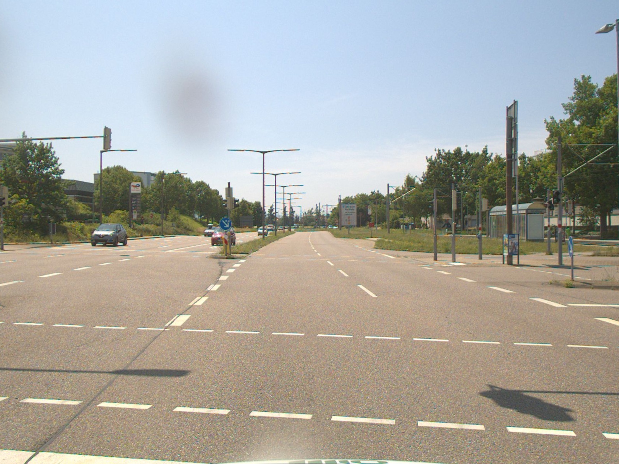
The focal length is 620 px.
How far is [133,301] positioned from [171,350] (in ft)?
17.4

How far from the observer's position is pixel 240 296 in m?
13.8

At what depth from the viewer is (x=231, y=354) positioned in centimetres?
760

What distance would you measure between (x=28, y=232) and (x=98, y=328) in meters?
49.6

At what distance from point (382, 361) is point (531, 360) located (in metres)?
1.78

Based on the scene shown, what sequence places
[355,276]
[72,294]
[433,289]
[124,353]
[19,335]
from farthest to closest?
[355,276]
[433,289]
[72,294]
[19,335]
[124,353]

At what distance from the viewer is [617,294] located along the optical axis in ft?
48.4

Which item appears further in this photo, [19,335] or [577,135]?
[577,135]

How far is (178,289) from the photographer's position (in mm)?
15301

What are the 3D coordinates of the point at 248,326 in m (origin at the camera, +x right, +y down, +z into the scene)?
(-0.94, 1.39, 9.66)

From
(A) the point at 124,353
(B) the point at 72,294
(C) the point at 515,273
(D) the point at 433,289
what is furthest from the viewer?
(C) the point at 515,273

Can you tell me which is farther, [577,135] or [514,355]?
[577,135]

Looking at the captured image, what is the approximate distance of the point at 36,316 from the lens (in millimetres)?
10529

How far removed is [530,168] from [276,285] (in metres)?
67.3

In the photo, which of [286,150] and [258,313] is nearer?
[258,313]

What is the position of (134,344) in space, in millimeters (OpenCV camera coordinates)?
(-2302, 1417, 8218)

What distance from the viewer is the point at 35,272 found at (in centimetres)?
2014

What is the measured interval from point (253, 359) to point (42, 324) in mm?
4164

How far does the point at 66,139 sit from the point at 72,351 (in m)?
28.9

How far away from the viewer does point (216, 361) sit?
7.26 meters

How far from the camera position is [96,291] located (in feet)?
47.9

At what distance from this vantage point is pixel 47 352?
764 cm

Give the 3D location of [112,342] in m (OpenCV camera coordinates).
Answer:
(-2.62, 1.40, 8.29)
